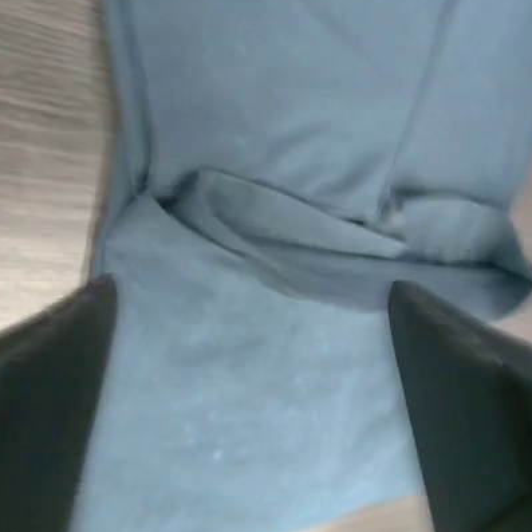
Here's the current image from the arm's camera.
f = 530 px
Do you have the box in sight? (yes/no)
no
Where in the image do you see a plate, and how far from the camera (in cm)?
I can't spot any plate.
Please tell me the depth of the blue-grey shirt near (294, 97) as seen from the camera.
21.9 centimeters
